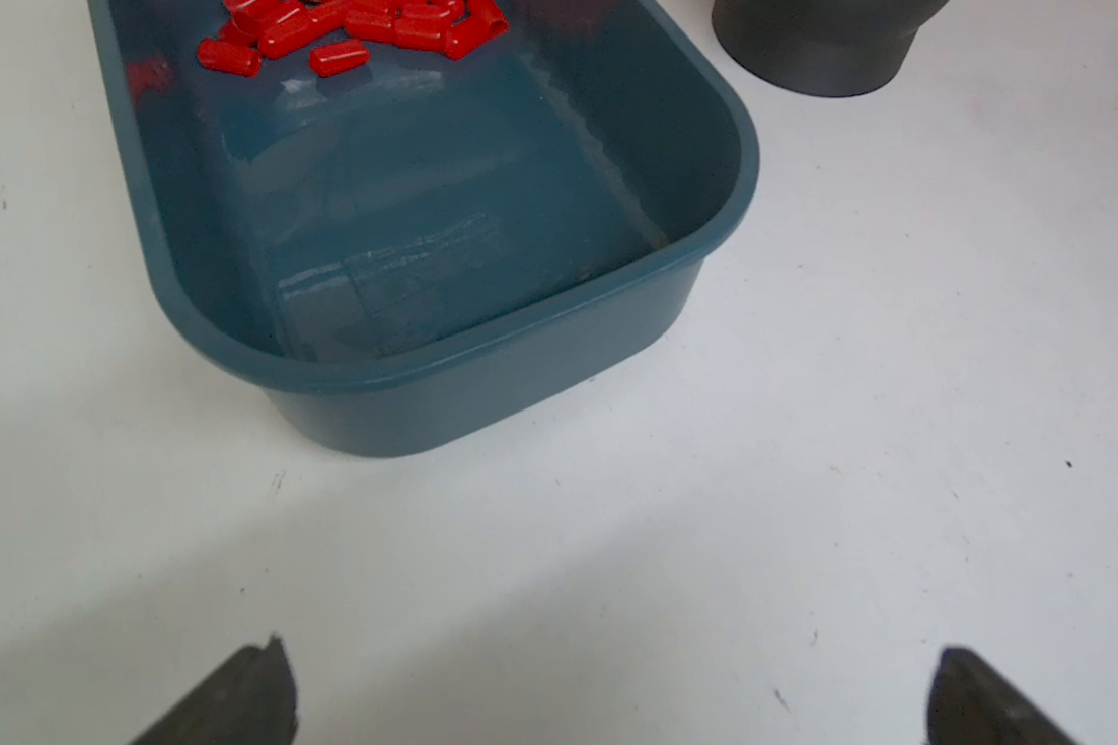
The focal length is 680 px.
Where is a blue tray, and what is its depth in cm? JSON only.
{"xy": [424, 234], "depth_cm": 25.0}
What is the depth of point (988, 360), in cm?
24.4
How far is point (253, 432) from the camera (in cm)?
20.4
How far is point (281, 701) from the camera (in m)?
0.094
